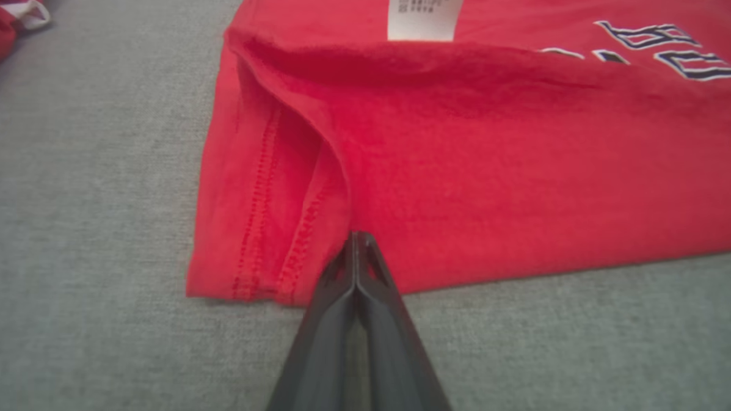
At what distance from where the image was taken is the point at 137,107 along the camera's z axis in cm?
12.7

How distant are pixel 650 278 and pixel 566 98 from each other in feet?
0.26

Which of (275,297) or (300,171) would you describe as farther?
(300,171)

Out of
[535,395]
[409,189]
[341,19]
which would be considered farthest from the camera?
[341,19]

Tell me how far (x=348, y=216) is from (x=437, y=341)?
47mm

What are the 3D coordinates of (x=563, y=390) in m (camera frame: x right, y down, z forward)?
(0.056, 0.053, 0.082)

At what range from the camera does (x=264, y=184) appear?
10.5 cm

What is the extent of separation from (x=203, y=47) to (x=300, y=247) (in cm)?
12.7

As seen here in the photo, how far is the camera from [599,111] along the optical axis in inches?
5.11

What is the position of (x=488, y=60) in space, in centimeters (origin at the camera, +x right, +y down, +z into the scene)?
(4.8, -5.7, 11.9)

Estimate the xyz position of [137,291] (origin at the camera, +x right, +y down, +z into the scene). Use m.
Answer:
(-0.070, 0.026, 0.088)

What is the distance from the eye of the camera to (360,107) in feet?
0.40

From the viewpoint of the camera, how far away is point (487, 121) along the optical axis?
125 mm

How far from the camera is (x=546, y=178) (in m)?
0.11

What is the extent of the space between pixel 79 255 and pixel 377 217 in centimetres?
9.8

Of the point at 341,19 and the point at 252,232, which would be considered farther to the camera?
the point at 341,19

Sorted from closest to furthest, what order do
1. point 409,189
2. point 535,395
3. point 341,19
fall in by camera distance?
1. point 535,395
2. point 409,189
3. point 341,19

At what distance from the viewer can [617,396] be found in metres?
0.08

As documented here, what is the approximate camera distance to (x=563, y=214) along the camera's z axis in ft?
0.35

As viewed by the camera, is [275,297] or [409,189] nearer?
[275,297]

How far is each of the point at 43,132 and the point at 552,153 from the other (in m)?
0.21

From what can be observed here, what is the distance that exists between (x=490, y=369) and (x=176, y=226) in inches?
4.27

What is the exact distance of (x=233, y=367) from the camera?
8.0 cm
